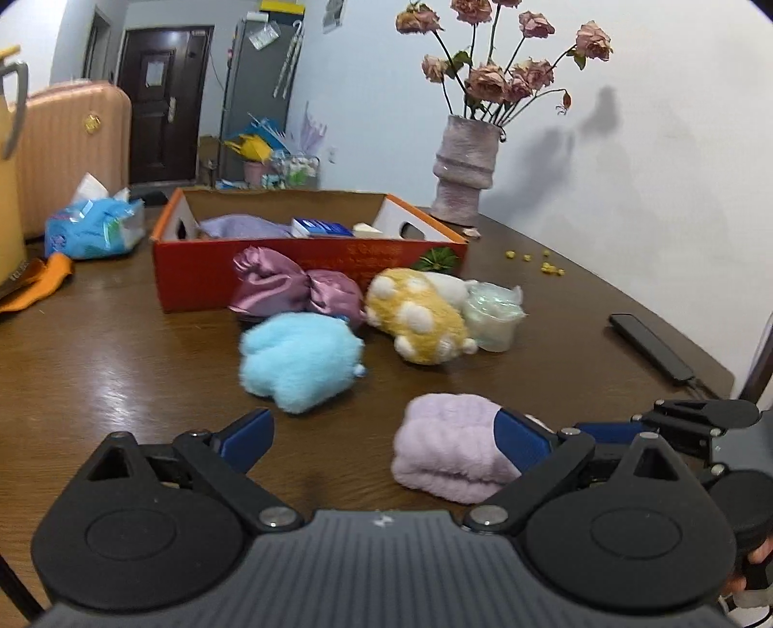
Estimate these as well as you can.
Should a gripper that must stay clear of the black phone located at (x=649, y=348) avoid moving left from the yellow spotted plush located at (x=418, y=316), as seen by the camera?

No

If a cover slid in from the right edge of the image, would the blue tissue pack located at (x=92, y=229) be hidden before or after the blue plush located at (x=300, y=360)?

After

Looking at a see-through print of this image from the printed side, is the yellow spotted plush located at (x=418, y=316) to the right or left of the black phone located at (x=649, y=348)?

Left

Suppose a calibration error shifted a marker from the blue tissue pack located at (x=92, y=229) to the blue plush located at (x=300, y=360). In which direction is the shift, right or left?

Right

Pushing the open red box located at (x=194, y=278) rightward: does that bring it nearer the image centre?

Yes

